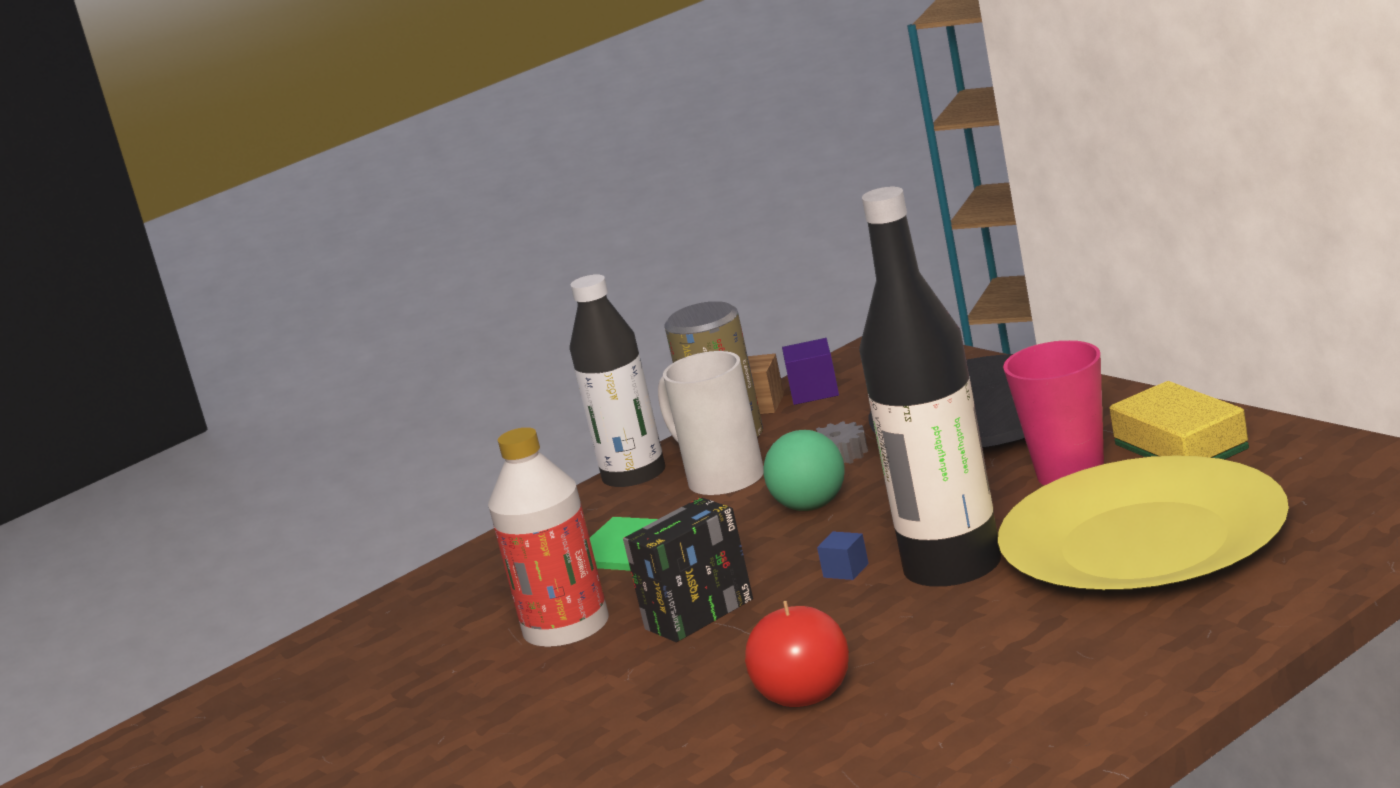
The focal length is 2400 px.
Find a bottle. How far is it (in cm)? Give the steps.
Pixel: (545, 545)
Edges: (514, 429), (570, 642)
Apparent span = √((570 − 514)² + (642 − 429)²) = 220 px
Physical span ≈ 17.2 cm
Distance from the camera = focal length × physical span / apparent span = 2400 × 17.2 / 220 = 187.6 cm
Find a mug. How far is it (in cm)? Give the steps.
Pixel: (711, 422)
Edges: (670, 432), (751, 414)
Apparent span = √((751 − 670)² + (432 − 414)²) = 83 px
Physical span ≈ 7.1 cm
Distance from the camera = focal length × physical span / apparent span = 2400 × 7.1 / 83 = 205.3 cm
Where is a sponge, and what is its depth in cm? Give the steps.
Pixel: (1178, 424)
Edges: (1111, 417), (1245, 422)
Apparent span = √((1245 − 1111)² + (422 − 417)²) = 134 px
Physical span ≈ 11.0 cm
Distance from the camera = focal length × physical span / apparent span = 2400 × 11.0 / 134 = 197.0 cm
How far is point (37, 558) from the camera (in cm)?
437.8
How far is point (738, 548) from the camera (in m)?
1.829
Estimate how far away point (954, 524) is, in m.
1.782
